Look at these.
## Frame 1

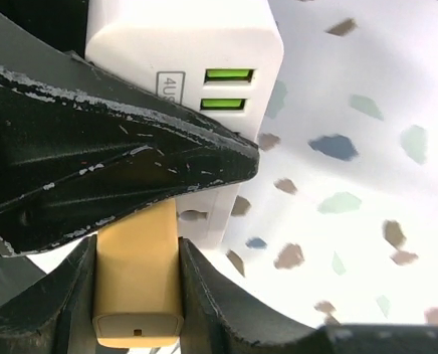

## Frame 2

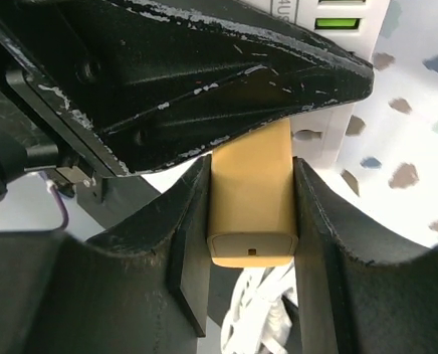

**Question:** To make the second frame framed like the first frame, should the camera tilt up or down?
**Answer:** Up

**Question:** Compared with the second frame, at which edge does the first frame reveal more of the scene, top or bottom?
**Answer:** Top

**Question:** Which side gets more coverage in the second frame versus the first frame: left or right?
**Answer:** Left

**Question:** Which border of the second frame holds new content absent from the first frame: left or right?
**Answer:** Left

